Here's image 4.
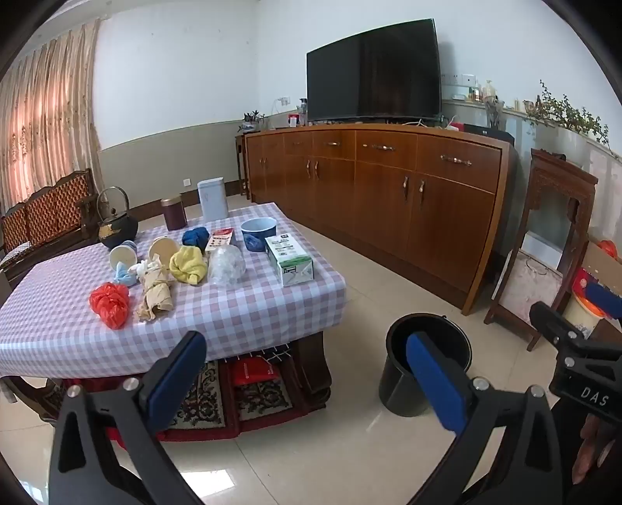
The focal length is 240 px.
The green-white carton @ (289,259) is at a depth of 15in.
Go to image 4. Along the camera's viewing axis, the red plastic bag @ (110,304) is 11in out.
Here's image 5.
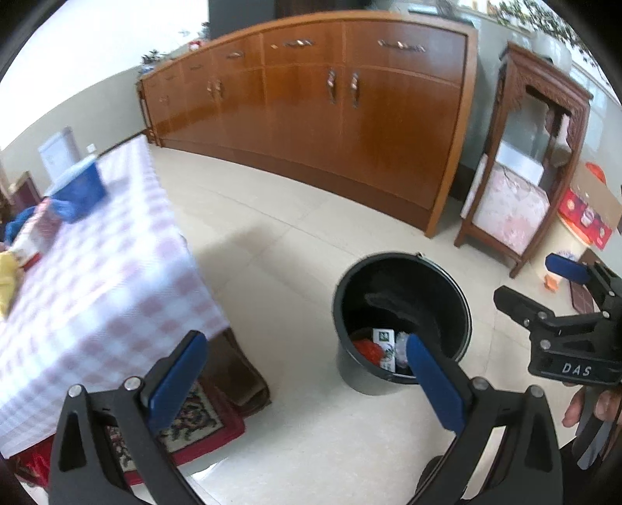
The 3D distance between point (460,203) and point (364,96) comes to 29in.
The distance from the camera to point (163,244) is 6in.
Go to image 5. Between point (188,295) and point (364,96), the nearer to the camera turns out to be point (188,295).
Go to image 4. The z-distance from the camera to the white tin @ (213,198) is 26in.
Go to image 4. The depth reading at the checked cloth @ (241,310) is 14in.
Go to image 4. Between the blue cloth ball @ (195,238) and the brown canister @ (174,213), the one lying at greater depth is the brown canister.
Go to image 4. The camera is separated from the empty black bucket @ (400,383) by 19in.
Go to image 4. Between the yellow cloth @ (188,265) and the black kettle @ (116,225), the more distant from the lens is the black kettle.
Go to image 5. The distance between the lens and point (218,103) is 40in.
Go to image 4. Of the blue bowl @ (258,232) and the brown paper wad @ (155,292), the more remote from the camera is the blue bowl.
